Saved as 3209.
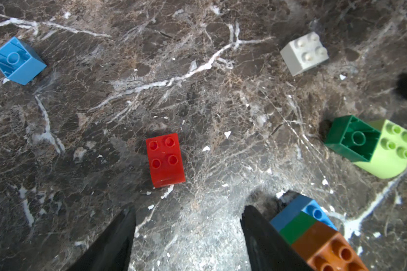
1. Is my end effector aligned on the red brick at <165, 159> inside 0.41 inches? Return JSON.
{"estimate": false}
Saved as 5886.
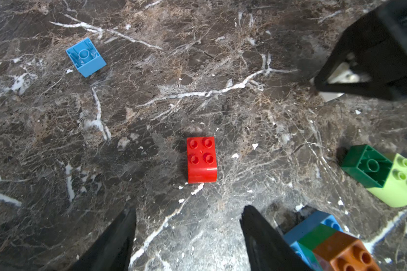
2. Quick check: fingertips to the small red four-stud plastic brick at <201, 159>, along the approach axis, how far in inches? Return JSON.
{"estimate_in": 3.2}
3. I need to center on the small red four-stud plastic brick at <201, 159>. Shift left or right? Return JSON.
{"estimate": "right"}
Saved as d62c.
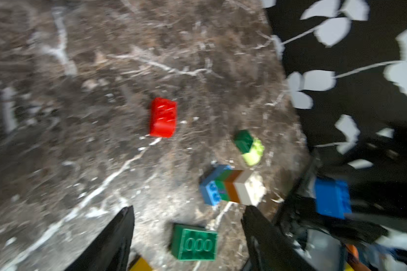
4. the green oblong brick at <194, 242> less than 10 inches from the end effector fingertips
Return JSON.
{"estimate": true}
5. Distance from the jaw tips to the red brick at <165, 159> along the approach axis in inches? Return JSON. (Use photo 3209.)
{"estimate_in": 2.5}
